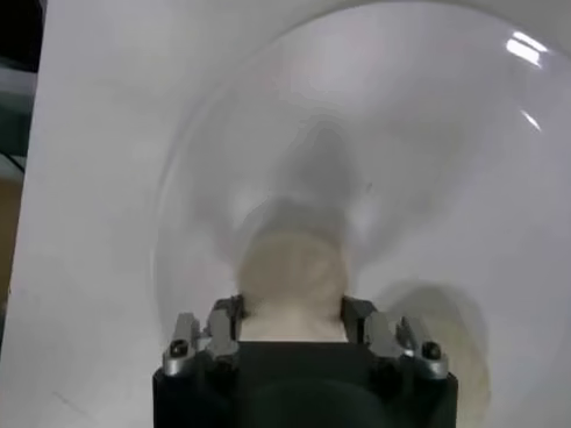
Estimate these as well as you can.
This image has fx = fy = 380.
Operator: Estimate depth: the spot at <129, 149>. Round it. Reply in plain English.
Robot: The camera is 25 centimetres from the spot at <129, 149>.
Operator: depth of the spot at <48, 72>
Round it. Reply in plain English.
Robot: The spot at <48, 72> sits about 24 centimetres away.
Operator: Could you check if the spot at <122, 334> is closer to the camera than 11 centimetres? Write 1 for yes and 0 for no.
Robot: 0
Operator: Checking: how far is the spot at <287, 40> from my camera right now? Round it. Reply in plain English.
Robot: The spot at <287, 40> sits about 22 centimetres away.
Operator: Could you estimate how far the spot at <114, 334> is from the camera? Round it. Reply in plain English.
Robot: 25 centimetres, roughly.
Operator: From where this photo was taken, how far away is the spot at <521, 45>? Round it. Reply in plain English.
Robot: 23 centimetres, roughly.
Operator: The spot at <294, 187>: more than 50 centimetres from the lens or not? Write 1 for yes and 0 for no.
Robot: 0
